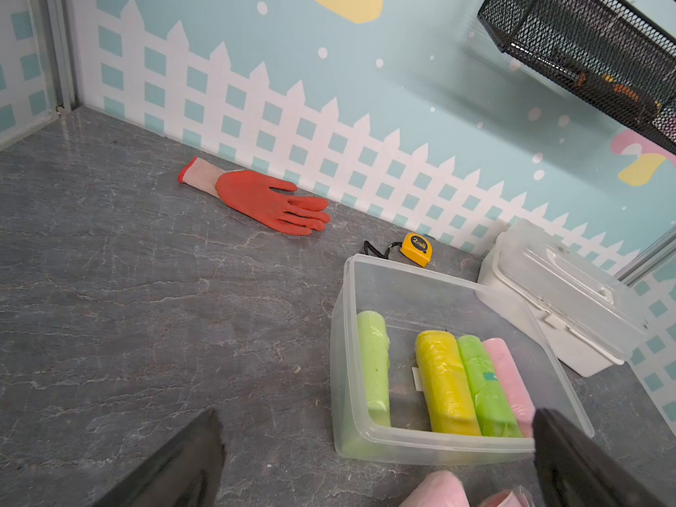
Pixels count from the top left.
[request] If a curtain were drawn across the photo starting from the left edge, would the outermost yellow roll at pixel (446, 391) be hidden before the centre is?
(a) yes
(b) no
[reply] b
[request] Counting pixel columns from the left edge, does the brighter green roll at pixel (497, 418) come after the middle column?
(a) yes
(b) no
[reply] a
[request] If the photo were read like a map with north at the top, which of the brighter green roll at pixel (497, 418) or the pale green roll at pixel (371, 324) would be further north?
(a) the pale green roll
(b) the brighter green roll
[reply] a
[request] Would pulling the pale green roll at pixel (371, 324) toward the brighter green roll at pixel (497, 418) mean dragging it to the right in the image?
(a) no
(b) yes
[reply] b
